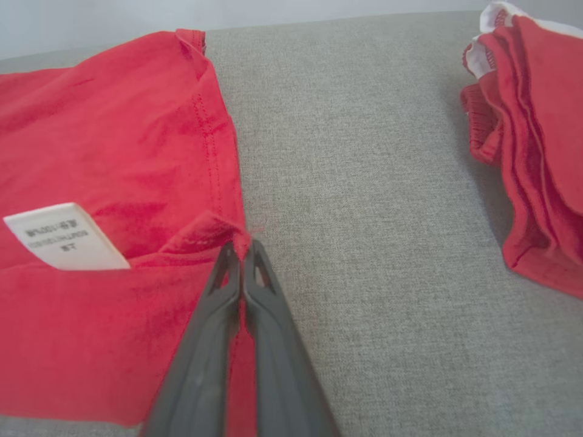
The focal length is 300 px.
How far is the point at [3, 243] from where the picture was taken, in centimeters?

14.2 cm

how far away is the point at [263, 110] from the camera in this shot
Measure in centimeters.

20.6 cm

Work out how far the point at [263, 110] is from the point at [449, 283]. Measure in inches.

6.0 in

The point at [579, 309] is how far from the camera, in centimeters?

14.7 cm

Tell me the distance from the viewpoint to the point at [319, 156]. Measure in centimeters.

18.5 cm

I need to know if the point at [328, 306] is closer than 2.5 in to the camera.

no

